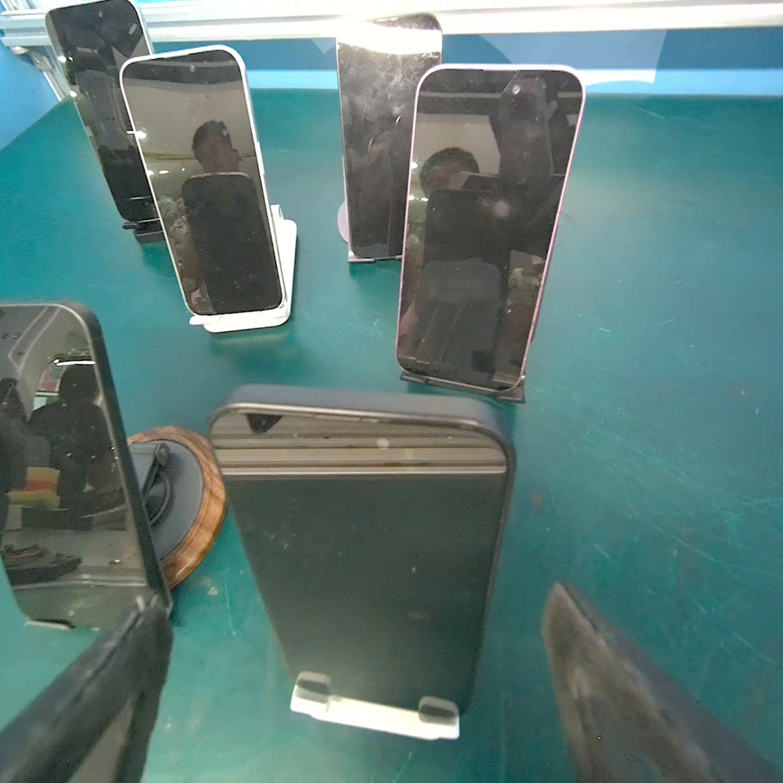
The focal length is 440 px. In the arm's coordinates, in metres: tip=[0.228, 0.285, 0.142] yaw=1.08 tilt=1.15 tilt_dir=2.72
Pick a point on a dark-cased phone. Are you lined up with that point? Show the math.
Dark-cased phone: pixel (363, 536)
Going straight down, the gripper lands at: (376, 662)
Gap right in the image ≈ 0.002 m
Gap up in the image ≈ 0.019 m
Image right, in the arm's axes = (cos(yaw), sin(yaw)) = (cos(1.08), sin(1.08)) = (0.471, 0.882)
Image up, in the arm's axes = (-sin(yaw), cos(yaw)) = (-0.882, 0.471)
Move = gap right × image right + gap up × image up = 0.002 × (0.471, 0.882) + 0.019 × (-0.882, 0.471) = (-0.016, 0.011) m
Target = tip + move = (0.228, 0.285) + (-0.016, 0.011) = (0.212, 0.296) m
Distance to move = √((-0.016)² + 0.011²) = 0.019 m
Lined up (within 0.02 m)? 0.019 < 0.02, so yes
